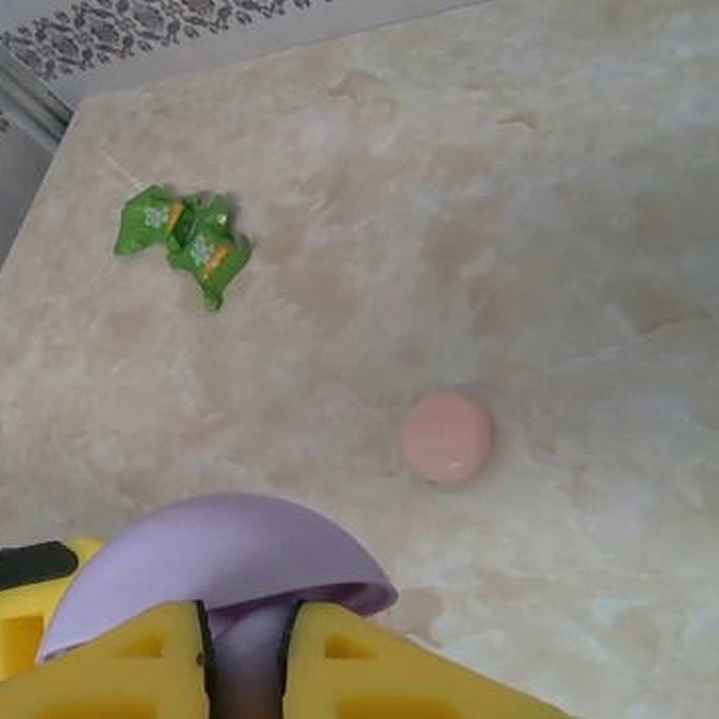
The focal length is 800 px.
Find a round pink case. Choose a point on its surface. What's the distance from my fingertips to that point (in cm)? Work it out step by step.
Where the fingertips would meet: pixel (250, 650), depth ≈ 9.3 cm
Round pink case: pixel (447, 437), depth ≈ 41.1 cm
Forward = object depth - fingertip depth = 41.1 - 9.3 = 31.8 cm
Right of the fingertips ≈ 10.4 cm
Down from the fingertips ≈ 1.0 cm
Straight-line distance = sqrt(forward^2 + right^2 + down^2) = sqrt(31.8^2 + 10.4^2 + 1.0^2) = 33.5 cm
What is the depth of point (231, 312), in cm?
57.6
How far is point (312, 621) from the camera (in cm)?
8.5
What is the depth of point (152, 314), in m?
0.627
